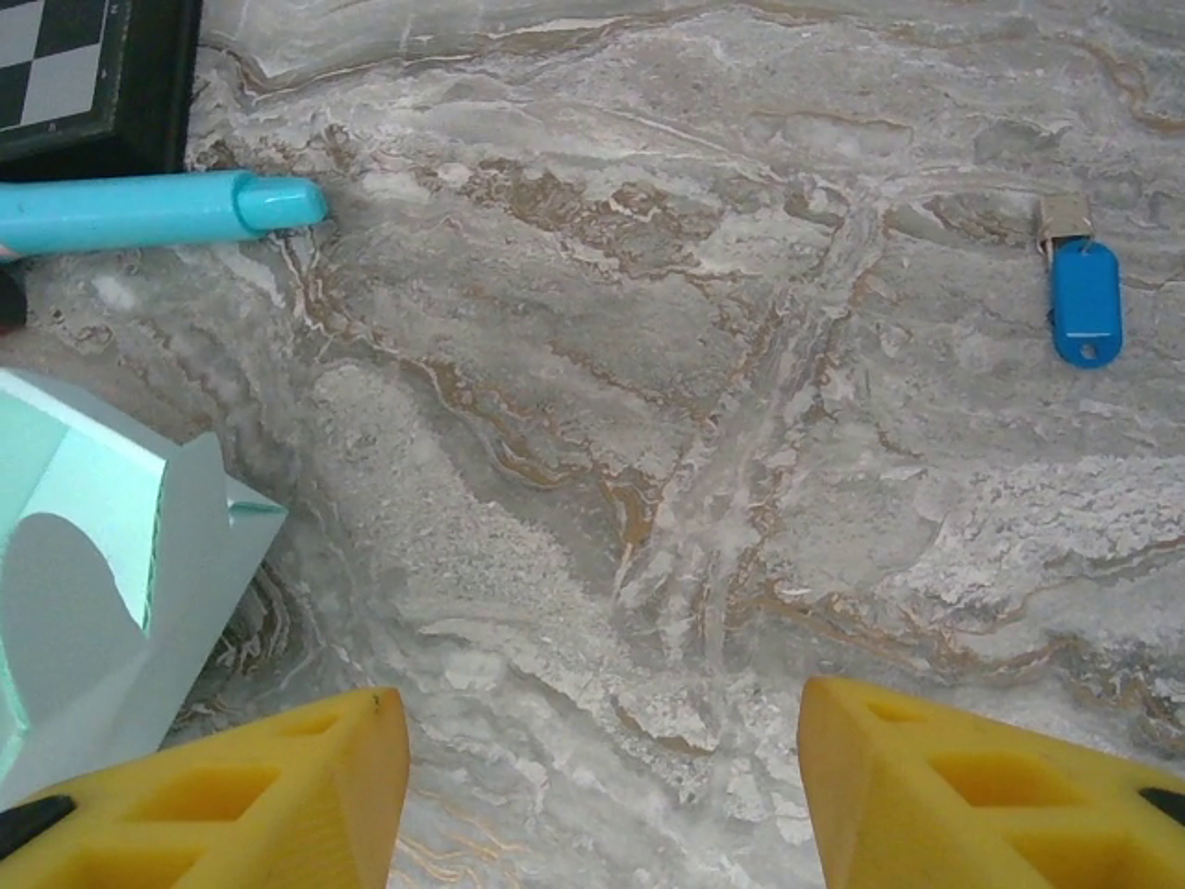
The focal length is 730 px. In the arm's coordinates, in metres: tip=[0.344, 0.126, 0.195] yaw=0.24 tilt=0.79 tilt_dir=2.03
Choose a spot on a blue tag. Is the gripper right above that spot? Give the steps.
Blue tag: at (1084, 308)
Where the gripper would land: (706, 700)
Offset right in the image ~ 0.146 m
Offset up in the image ~ 0.133 m
Image right, in the arm's axes = (cos(yaw), sin(yaw)) = (cos(0.24), sin(0.24)) = (0.971, 0.238)
Image up, in the arm's axes = (-sin(yaw), cos(yaw)) = (-0.238, 0.971)
Move = offset right * image right + offset up * image up = 0.146 * (0.971, 0.238) + 0.133 * (-0.238, 0.971) = (0.110, 0.164) m
Target = tip + move = (0.344, 0.126) + (0.110, 0.164) = (0.454, 0.290) m
Length of the move = sqrt(0.110**2 + 0.164**2) = 0.197 m
Lined up (within 0.02 m)? 0.197 >= 0.02, so no
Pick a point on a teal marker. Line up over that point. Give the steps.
Teal marker: at (158, 208)
Where the gripper would land: (706, 700)
Offset right in the image ~ -0.239 m
Offset up in the image ~ 0.220 m
Image right, in the arm's axes = (cos(yaw), sin(yaw)) = (cos(0.24), sin(0.24)) = (0.971, 0.238)
Image up, in the arm's axes = (-sin(yaw), cos(yaw)) = (-0.238, 0.971)
Move = offset right * image right + offset up * image up = -0.239 * (0.971, 0.238) + 0.220 * (-0.238, 0.971) = (-0.284, 0.157) m
Target = tip + move = (0.344, 0.126) + (-0.284, 0.157) = (0.060, 0.283) m
Length of the move = sqrt((-0.284)**2 + 0.157**2) = 0.325 m
Already lined up (within 0.02 m)? 0.325 >= 0.02, so no
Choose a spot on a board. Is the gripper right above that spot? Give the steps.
Board: at (76, 67)
Where the gripper would land: (706, 700)
Offset right in the image ~ -0.288 m
Offset up in the image ~ 0.300 m
Image right, in the arm's axes = (cos(yaw), sin(yaw)) = (cos(0.24), sin(0.24)) = (0.971, 0.238)
Image up, in the arm's axes = (-sin(yaw), cos(yaw)) = (-0.238, 0.971)
Move = offset right * image right + offset up * image up = -0.288 * (0.971, 0.238) + 0.300 * (-0.238, 0.971) = (-0.351, 0.223) m
Target = tip + move = (0.344, 0.126) + (-0.351, 0.223) = (-0.007, 0.349) m
Length of the move = sqrt((-0.351)**2 + 0.223**2) = 0.416 m
Lined up (within 0.02 m)? 0.416 >= 0.02, so no
